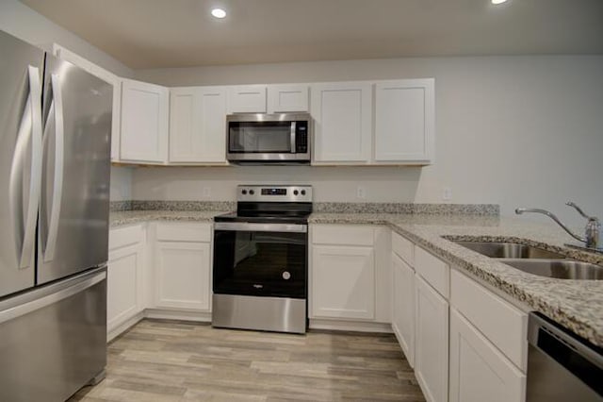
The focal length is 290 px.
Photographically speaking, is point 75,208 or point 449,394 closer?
point 449,394

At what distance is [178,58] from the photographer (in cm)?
283

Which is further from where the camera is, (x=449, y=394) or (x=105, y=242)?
(x=105, y=242)

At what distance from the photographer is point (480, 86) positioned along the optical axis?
2.77m

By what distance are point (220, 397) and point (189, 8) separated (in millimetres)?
2516

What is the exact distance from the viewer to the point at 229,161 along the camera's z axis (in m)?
2.62

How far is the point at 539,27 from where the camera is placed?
2258mm

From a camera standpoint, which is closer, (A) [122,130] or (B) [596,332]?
(B) [596,332]

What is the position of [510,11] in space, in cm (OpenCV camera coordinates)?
(150, -136, 206)

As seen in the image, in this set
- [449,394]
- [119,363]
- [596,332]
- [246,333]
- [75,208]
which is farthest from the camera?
[246,333]

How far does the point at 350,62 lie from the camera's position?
2.87m

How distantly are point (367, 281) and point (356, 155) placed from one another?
108 cm

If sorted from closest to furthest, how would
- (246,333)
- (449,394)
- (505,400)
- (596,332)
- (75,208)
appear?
1. (596,332)
2. (505,400)
3. (449,394)
4. (75,208)
5. (246,333)

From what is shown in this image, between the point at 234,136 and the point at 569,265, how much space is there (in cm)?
234

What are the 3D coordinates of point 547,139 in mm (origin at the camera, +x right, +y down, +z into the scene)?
(2340, -586, 2721)

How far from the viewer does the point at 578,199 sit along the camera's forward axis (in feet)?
8.81

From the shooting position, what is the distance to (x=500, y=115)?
9.02ft

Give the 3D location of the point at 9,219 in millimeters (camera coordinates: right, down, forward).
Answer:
(-1175, 74, 1154)

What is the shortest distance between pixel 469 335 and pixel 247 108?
2.34 meters

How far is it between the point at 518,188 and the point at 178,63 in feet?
11.8

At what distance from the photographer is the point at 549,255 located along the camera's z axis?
1.36 meters

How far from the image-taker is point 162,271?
2459 mm

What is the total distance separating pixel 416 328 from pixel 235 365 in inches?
46.2
